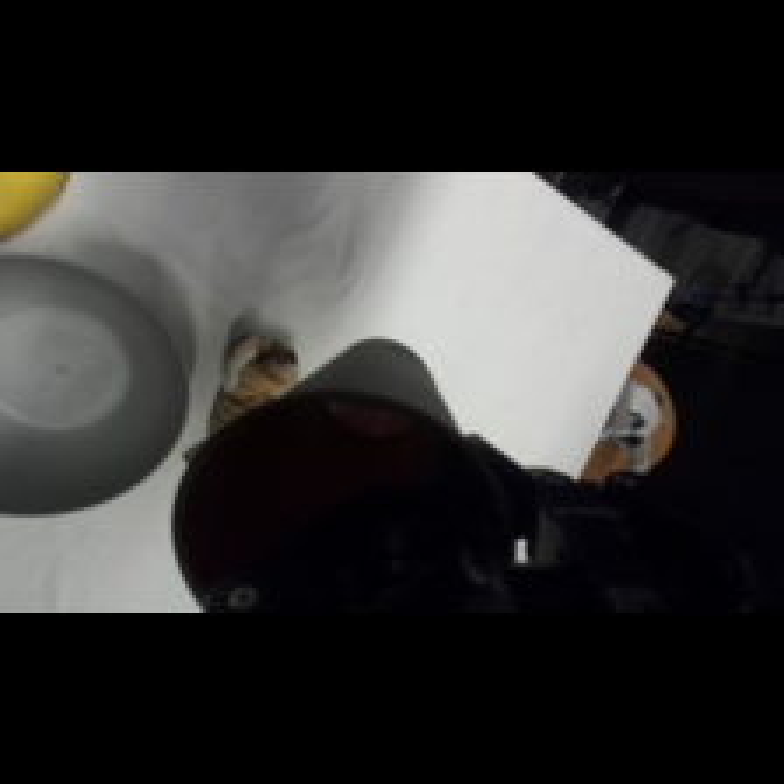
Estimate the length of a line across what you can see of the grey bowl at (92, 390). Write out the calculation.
Actual size ≈ 16.1 cm
Edge pixels: (94, 278), (94, 505)
Size in the image = 505 - 278 = 227 px
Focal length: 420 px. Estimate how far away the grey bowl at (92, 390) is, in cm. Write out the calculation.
Distance from the camera = focal length × actual size / size in the image = 420 × 16.1 / 227 = 29.8 cm
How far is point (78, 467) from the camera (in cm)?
31.9
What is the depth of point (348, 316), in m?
0.408
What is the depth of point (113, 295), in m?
0.297
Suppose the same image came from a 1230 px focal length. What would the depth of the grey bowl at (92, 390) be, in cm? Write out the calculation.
Distance from the camera = focal length × actual size / size in the image = 1230 × 16.1 / 227 = 87.2 cm
